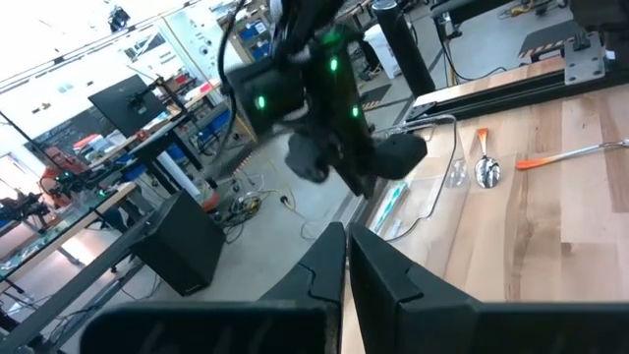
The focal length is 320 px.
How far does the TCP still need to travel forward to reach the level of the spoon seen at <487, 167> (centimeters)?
I'd say 36.3cm.
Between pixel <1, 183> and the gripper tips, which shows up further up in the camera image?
In the camera image, pixel <1, 183> appears further up.
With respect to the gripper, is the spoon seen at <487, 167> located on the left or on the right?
Right.
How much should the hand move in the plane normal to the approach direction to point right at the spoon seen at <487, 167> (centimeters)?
It's 24.8cm right and 9.1cm down.
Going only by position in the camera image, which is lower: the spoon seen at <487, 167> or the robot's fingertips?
The robot's fingertips are lower in the camera image.
